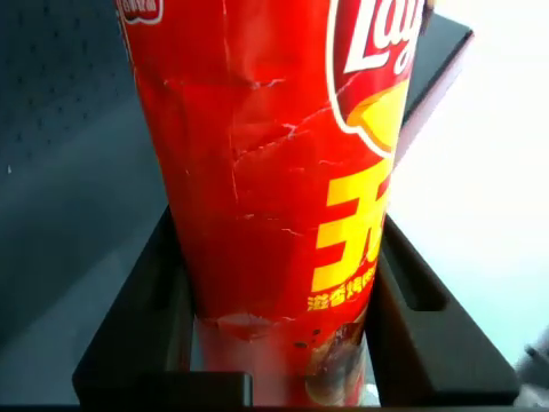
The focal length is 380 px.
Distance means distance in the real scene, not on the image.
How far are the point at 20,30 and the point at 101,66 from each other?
0.311 feet

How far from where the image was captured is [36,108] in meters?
0.382

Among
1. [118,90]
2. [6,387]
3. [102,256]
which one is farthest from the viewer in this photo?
[118,90]

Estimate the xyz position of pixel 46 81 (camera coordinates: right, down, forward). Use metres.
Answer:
(-0.240, -0.130, 0.378)

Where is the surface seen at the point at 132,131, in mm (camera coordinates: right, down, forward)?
(-173, -91, 445)

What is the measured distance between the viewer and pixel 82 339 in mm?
300

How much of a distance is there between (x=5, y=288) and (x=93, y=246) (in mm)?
82

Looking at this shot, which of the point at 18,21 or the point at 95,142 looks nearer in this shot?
the point at 18,21

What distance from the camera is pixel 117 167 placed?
41.2 centimetres

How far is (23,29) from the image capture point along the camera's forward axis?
0.336 metres

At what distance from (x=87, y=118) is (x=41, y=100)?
60mm

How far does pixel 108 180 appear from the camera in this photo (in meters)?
0.400

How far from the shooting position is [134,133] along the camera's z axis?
0.444 metres

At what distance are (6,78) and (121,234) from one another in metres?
0.186

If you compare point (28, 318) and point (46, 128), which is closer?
point (28, 318)

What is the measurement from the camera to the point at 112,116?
0.457 meters

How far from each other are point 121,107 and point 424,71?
0.420 m

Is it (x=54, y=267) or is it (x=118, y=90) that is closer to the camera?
(x=54, y=267)

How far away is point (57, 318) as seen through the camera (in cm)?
30.7

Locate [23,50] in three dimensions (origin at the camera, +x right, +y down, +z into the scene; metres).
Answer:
(-0.242, -0.150, 0.346)

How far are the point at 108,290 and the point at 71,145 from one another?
19.7cm

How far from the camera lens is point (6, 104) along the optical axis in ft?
1.163

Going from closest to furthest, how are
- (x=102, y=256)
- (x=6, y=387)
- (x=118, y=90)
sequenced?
1. (x=6, y=387)
2. (x=102, y=256)
3. (x=118, y=90)
